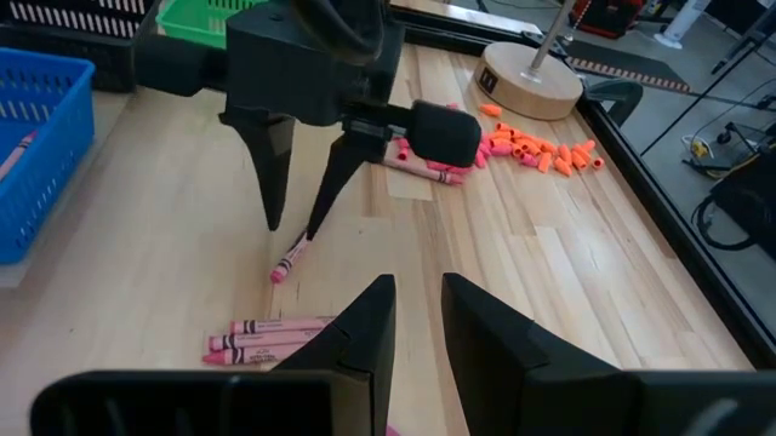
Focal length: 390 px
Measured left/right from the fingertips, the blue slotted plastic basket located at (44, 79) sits 25.7 centimeters left.
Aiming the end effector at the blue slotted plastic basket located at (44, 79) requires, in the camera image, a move up.
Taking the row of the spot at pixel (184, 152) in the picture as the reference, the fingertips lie below it.
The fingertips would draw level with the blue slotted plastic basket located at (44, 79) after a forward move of 20.2 centimeters.
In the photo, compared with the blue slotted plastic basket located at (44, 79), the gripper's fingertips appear lower.
